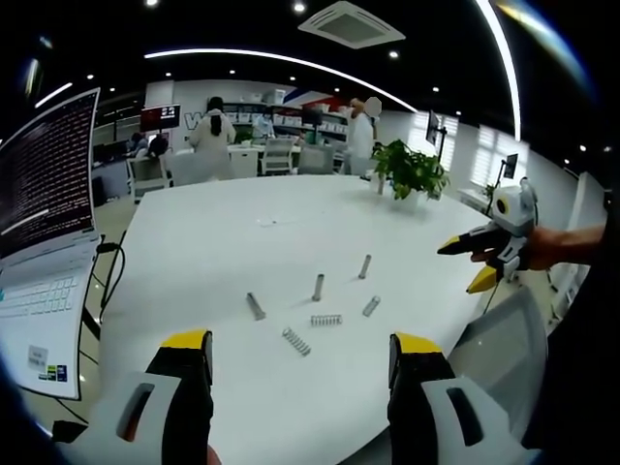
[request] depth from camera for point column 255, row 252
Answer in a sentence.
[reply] It's 0.49 meters away.
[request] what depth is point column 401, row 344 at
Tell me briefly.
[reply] Depth: 0.09 meters.
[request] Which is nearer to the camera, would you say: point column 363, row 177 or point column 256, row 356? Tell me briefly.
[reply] Closer: point column 256, row 356
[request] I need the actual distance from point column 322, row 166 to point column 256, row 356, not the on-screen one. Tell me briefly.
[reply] Close to 3.44 meters.
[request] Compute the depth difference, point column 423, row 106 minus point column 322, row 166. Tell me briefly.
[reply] About 1.10 meters.
